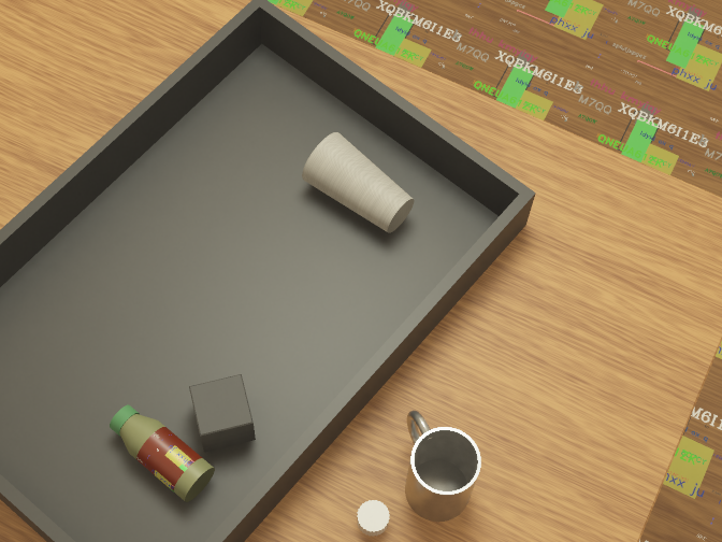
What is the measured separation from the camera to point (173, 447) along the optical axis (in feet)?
4.369

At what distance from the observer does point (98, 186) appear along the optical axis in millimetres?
1487

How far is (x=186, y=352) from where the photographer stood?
142.2cm

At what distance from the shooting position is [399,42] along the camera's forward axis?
2.636m

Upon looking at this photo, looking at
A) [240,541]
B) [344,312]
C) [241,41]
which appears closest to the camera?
[240,541]

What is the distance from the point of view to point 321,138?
1.543 meters

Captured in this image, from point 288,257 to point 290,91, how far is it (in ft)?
0.712

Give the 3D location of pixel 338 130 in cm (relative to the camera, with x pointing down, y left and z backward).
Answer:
(-16.3, 2.6, -154.8)

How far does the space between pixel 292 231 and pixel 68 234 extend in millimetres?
248

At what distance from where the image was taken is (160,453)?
1328mm

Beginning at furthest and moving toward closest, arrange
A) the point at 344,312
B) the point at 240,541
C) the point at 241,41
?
1. the point at 241,41
2. the point at 344,312
3. the point at 240,541

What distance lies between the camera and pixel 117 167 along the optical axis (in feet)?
4.906

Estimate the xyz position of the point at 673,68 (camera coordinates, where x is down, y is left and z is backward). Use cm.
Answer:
(-40.0, -61.6, -262.9)

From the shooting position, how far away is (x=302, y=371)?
1.417m

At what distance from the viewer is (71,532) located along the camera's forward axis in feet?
4.379

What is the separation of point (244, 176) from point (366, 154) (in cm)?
14.3

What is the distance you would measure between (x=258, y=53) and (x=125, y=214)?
261 mm

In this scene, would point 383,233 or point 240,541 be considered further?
point 383,233

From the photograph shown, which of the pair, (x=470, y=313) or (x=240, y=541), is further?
(x=470, y=313)

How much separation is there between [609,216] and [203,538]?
57.7 centimetres

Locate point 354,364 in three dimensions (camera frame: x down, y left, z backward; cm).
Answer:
(9.9, 0.7, -142.2)

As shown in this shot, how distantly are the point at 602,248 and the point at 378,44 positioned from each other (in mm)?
1237

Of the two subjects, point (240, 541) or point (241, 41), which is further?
point (241, 41)
